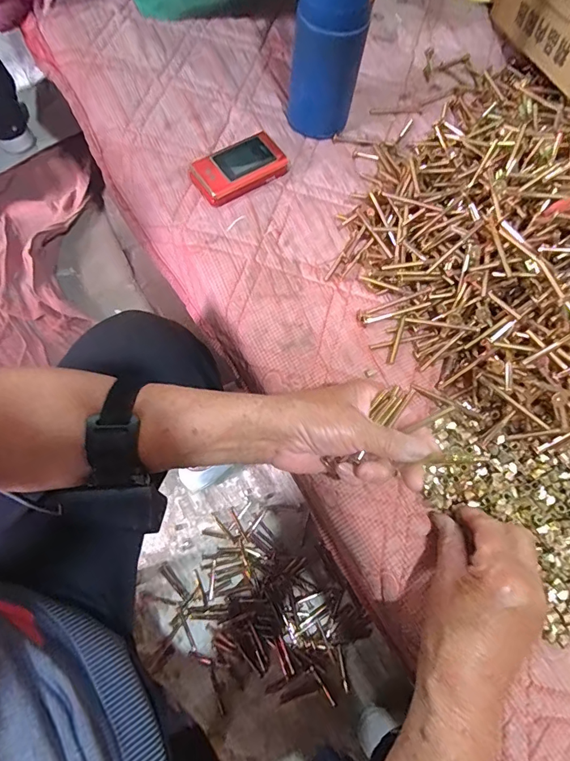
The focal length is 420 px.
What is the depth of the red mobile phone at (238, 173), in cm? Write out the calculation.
Edges: (196, 188), (280, 149)
Physical size parallel to the image plane ≈ 10.5 cm
Apparent size = √((280 - 196)² + (188 - 149)²) = 93 px
Depth = focal length · physical size / apparent size = 420 · 10.5 / 93 = 47.4 cm
